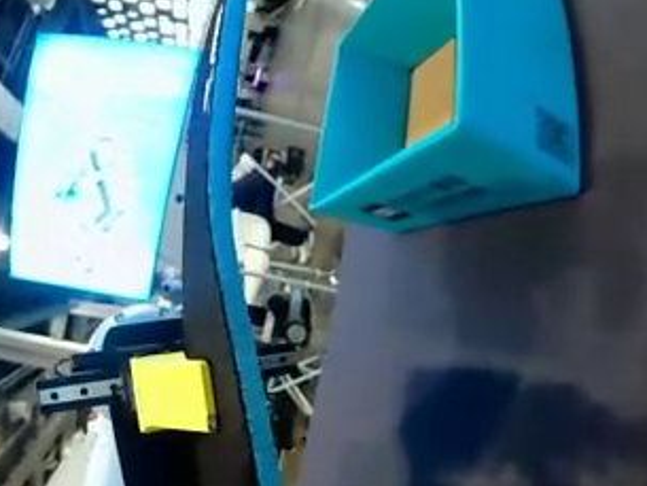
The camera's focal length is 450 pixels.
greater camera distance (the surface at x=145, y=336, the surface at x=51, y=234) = surface at x=51, y=234
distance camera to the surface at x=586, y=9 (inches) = 14
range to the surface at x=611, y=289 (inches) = 12
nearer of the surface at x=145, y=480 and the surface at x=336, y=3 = surface at x=145, y=480
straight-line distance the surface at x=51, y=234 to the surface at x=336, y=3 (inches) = 169
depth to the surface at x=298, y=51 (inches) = 218
